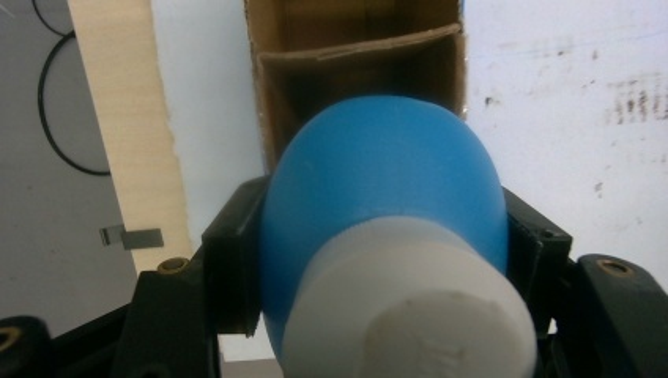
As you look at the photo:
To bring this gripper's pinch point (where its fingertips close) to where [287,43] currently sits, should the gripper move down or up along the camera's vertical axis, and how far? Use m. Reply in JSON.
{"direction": "up", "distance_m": 0.133}

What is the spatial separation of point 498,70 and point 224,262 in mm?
323

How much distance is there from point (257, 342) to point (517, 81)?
0.379 meters

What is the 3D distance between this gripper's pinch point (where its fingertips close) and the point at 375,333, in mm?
65

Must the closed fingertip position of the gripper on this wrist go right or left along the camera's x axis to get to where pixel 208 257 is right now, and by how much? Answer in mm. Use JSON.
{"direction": "left", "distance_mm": 37}

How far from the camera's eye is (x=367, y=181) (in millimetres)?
73

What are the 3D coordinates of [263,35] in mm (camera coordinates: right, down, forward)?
(-37, -81, 180)

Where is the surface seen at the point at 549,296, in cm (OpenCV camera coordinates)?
(4.8, 2.4, 7.6)

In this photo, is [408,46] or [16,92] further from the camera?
[16,92]

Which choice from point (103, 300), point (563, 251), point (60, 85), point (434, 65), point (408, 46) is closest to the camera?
point (563, 251)

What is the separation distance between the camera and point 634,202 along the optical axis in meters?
0.341

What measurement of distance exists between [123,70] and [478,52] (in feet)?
1.121

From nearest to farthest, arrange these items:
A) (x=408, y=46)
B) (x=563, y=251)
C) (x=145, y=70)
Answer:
(x=563, y=251) < (x=408, y=46) < (x=145, y=70)

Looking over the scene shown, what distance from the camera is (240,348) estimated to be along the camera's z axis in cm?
38.3

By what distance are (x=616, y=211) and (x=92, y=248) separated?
130.7 cm

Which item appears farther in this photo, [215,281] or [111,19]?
[111,19]

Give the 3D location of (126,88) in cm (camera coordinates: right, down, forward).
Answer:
(-20.8, -10.1, 34.1)

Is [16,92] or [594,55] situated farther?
[16,92]

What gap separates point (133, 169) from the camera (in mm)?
361

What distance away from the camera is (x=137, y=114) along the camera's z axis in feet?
1.138

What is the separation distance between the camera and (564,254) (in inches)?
2.90

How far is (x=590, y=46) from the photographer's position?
30.9 cm

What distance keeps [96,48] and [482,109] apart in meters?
0.379

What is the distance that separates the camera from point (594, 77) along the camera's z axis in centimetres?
31.5

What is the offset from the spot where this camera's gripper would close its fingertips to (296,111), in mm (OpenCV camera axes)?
(-43, -77, 192)

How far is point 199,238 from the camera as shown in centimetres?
36.5

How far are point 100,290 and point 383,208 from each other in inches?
53.32
